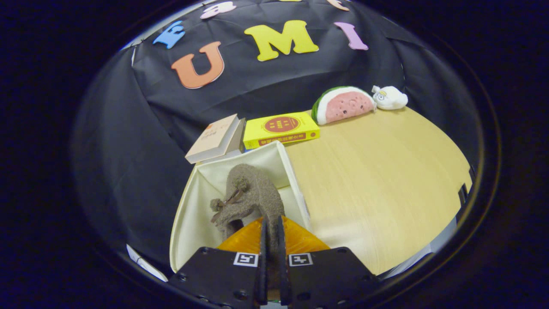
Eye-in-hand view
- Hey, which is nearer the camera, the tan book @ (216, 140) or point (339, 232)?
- point (339, 232)
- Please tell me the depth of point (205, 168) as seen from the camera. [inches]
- 9.9 inches
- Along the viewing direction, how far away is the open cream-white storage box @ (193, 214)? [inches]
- 7.3 inches
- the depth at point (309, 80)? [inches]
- 25.7 inches
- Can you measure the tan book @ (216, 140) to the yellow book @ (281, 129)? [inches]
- 9.1 inches
